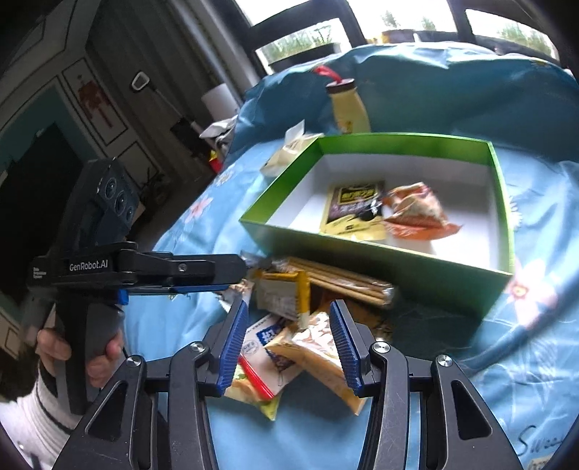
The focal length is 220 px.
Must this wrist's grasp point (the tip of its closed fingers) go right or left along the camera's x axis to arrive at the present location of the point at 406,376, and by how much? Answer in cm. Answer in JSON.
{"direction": "right", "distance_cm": 3.9}

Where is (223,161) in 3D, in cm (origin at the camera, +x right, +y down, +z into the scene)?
(-24.6, -33.1, 79.0)

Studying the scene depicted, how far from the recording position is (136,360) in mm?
62

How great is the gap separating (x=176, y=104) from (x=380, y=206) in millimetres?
1740

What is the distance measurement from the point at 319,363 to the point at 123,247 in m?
0.14

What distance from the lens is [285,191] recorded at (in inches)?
11.87

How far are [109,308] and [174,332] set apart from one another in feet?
0.54

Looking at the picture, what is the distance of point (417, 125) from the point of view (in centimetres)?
35.8

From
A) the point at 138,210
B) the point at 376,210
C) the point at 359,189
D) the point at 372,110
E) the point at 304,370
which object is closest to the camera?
the point at 304,370

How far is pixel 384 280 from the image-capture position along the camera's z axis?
178 mm

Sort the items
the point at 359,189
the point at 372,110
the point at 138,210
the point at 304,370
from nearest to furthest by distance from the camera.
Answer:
1. the point at 304,370
2. the point at 359,189
3. the point at 372,110
4. the point at 138,210

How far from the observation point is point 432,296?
15.4 cm

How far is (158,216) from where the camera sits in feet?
6.14

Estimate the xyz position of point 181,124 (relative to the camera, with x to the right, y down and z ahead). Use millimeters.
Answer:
(-653, -756, 1108)

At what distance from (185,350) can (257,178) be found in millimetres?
434

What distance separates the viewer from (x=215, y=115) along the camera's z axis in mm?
1039

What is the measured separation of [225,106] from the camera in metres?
1.00

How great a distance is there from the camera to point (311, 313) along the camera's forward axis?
0.587 feet

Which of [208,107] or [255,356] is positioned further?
[208,107]

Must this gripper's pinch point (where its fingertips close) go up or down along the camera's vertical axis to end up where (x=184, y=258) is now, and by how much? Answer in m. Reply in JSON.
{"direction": "up", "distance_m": 0.031}

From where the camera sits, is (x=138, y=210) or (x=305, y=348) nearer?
(x=305, y=348)

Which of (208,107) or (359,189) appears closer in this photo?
(359,189)

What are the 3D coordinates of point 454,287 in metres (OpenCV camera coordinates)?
(0.123, 0.030, 0.130)

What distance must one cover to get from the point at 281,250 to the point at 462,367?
21.8cm

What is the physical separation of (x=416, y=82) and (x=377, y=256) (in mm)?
443

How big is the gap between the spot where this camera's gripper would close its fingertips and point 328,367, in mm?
53

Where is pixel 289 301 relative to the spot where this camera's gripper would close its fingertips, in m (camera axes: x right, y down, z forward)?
(0.001, 0.007, 0.050)
